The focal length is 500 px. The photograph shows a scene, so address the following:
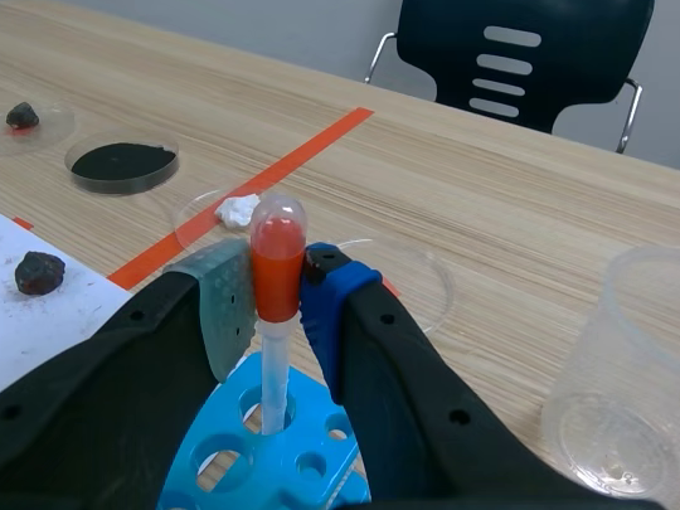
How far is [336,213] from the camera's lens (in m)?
0.370

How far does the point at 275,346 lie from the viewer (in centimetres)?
13.1

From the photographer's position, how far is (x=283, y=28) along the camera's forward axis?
1.121 metres

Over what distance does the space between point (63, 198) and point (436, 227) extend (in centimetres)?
28.0

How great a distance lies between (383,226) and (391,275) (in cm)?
5.3

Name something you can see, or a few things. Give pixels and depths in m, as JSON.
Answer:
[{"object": "dropper", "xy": [278, 253], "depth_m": 0.112}]

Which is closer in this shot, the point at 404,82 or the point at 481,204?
the point at 481,204

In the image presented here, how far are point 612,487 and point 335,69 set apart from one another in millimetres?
1125

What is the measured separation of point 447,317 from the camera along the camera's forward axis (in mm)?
297

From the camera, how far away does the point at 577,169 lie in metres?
0.448

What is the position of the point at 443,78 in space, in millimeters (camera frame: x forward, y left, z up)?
(1074, -225, 384)

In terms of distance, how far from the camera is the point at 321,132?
46.8cm

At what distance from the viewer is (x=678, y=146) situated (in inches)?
55.84

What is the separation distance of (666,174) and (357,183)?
0.937 ft

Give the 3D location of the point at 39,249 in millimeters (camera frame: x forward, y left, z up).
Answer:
(315, 198, 3)

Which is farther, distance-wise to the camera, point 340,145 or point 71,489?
point 340,145

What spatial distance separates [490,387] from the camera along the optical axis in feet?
0.857

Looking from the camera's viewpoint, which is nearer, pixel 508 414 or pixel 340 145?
pixel 508 414
